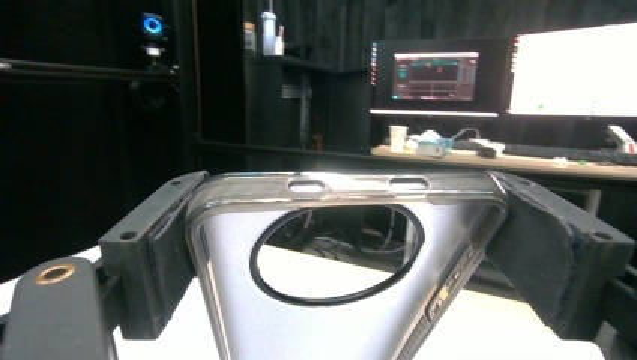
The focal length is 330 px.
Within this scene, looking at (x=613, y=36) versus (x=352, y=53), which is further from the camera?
(x=352, y=53)

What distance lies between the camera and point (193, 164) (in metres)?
1.65

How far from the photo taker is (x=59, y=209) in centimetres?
124.1

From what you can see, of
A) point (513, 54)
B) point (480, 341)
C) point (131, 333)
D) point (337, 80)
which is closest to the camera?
point (131, 333)

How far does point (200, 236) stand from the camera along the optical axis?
75mm

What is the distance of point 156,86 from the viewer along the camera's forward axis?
154.3 cm

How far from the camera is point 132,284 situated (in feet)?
0.22

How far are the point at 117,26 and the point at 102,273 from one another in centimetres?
171.2

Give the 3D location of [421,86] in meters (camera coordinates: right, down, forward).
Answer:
(0.504, -0.453, 1.580)

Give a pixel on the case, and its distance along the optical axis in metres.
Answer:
(346, 330), 0.105 metres

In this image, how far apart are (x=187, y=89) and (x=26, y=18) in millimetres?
589

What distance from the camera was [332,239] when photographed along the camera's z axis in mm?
2278

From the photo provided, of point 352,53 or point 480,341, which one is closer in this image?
point 480,341

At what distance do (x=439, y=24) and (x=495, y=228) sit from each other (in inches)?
82.82

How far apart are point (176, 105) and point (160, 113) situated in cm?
9.9

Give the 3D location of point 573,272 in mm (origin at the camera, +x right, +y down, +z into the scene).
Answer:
(53, 19, 67)

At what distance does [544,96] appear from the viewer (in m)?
1.36

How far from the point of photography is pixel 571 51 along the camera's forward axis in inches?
50.14
